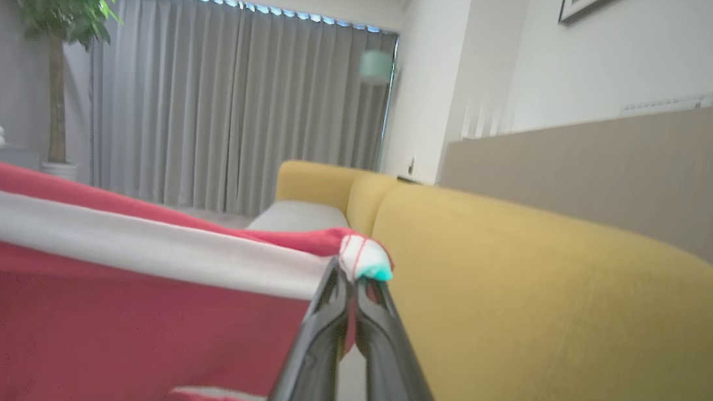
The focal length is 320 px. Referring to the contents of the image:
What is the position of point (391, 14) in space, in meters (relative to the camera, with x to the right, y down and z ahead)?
(0.337, -1.775, 3.280)

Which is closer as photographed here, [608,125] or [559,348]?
[559,348]

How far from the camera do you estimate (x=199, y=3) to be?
123.75 inches

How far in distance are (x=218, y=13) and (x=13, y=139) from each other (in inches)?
79.11

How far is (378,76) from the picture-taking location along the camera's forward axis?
9.401ft

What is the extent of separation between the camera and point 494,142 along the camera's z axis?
1.167 metres

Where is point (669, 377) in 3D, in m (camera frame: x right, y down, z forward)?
(0.331, 0.186, 0.311)

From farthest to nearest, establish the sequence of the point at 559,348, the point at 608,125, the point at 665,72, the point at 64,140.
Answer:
the point at 64,140, the point at 665,72, the point at 608,125, the point at 559,348

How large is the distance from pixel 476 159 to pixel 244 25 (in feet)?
9.476

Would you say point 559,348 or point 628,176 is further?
point 628,176

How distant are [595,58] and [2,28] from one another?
353.2 centimetres

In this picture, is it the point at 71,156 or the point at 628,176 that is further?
the point at 71,156

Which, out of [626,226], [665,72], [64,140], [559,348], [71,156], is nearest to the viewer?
[559,348]

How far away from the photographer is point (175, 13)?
312.9cm

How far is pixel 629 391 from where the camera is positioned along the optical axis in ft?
1.011

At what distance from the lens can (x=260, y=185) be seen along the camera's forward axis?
11.007 feet

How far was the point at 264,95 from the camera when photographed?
3.283m

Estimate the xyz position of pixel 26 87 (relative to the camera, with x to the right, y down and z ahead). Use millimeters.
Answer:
(-2561, -884, 2424)

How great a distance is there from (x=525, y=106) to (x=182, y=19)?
3.192m

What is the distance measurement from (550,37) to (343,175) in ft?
5.160

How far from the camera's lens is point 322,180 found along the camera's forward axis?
2594mm

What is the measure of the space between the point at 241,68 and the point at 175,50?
629mm

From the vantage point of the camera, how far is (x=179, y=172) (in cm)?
325.3
